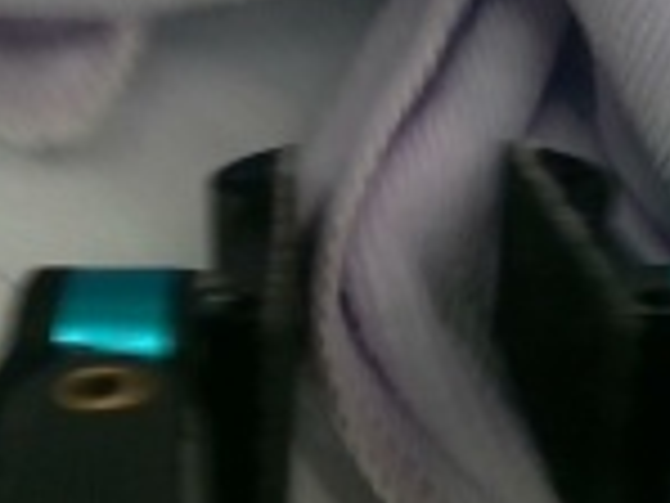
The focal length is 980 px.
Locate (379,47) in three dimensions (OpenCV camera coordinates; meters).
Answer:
(0.004, -0.021, 0.098)

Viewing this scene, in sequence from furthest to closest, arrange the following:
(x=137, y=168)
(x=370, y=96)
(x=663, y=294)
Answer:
1. (x=137, y=168)
2. (x=370, y=96)
3. (x=663, y=294)

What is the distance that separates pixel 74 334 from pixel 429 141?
0.040 metres

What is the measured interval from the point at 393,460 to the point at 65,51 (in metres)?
0.067

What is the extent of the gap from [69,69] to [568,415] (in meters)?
0.074

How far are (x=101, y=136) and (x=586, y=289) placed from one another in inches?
2.60

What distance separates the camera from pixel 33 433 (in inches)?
2.55

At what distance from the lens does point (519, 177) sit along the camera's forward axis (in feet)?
0.298

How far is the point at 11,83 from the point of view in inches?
4.69

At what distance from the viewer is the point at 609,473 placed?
7.8 cm

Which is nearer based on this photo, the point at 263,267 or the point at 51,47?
the point at 263,267

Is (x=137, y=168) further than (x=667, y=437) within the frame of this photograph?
Yes

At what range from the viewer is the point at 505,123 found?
0.096m

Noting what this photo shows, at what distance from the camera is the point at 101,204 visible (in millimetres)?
115

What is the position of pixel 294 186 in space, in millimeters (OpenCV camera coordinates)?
(-4, -6, 94)

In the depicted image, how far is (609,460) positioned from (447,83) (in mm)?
39

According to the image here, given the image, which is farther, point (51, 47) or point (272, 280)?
point (51, 47)

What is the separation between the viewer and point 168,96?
0.123 meters

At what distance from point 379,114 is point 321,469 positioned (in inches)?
1.32

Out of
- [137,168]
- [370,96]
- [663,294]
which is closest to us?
[663,294]

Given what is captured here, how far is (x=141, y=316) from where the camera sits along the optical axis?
0.077 metres

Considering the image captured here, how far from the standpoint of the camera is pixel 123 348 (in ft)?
0.244

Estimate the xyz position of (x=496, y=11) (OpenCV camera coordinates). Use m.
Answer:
(0.016, -0.024, 0.096)
